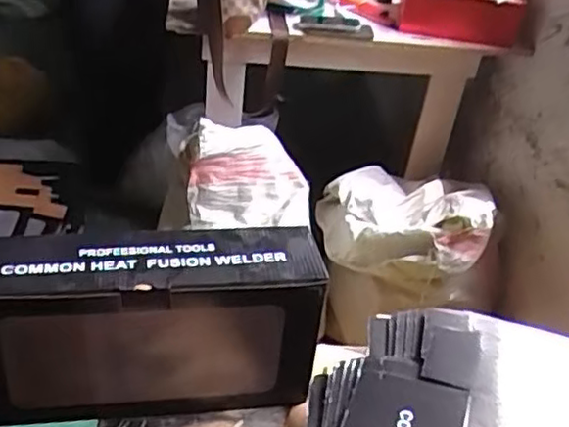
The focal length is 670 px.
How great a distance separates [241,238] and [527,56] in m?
1.292

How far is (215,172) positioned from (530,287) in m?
0.769

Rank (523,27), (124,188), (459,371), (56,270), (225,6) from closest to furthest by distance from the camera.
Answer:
(56,270) → (459,371) → (225,6) → (523,27) → (124,188)

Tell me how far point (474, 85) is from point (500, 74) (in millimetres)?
104

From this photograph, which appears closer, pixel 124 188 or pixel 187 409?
pixel 187 409

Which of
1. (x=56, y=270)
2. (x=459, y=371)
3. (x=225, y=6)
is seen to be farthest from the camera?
(x=225, y=6)

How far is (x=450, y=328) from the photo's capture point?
724 millimetres

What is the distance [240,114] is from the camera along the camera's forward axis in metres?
1.745

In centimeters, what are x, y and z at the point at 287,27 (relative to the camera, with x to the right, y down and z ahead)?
(0.7, -45.6, 165.6)

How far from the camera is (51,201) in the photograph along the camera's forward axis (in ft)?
6.695

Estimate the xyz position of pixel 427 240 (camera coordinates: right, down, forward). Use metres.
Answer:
(0.300, 0.057, 1.411)

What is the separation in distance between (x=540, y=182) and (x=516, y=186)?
9.9cm

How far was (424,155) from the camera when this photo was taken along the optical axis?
1901 mm

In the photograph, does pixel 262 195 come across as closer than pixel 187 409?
No

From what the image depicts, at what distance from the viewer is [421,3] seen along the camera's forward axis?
161.0 cm

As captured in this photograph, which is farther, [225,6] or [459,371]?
[225,6]

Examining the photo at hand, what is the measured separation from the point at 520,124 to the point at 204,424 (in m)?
1.292

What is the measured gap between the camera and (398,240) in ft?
4.757

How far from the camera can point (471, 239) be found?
142.5 cm

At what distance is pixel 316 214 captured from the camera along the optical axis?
173.9 cm

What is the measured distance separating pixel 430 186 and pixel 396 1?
518 mm

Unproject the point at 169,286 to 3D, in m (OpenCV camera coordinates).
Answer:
(-0.104, 0.066, 0.602)

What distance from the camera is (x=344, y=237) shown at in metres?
1.593
